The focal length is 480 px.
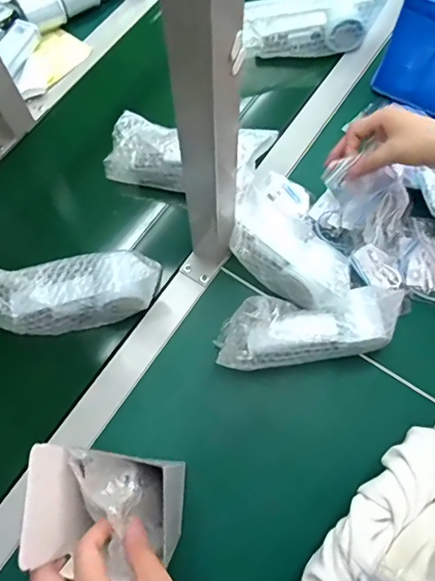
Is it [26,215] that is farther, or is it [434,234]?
[26,215]

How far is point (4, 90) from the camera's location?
606 mm

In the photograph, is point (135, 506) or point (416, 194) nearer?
point (135, 506)

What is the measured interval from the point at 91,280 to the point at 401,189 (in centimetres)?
38.3

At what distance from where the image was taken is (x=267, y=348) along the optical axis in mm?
522

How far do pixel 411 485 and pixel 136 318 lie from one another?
0.343 meters

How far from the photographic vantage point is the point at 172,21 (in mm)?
292

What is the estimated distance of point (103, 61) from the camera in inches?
28.53

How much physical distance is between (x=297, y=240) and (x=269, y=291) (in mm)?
70

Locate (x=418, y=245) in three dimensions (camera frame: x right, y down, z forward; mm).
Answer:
(244, -55, 591)

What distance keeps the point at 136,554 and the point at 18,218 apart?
2.030 feet

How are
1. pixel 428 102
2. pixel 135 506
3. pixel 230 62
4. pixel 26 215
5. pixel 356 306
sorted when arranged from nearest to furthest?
pixel 230 62, pixel 135 506, pixel 356 306, pixel 428 102, pixel 26 215

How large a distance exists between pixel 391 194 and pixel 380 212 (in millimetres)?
26

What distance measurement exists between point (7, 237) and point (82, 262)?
1.019 feet

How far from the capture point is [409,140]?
46.2 centimetres

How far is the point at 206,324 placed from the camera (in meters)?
0.609

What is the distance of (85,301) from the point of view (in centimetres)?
53.8

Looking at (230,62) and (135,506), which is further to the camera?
(135,506)

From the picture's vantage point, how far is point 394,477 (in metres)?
0.421

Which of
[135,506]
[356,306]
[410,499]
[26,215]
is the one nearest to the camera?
[135,506]

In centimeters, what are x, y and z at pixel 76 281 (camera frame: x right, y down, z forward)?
(-16.0, -1.1, 54.7)

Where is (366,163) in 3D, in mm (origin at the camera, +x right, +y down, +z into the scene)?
(151, -129, 492)

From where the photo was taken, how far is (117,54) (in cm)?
72.5
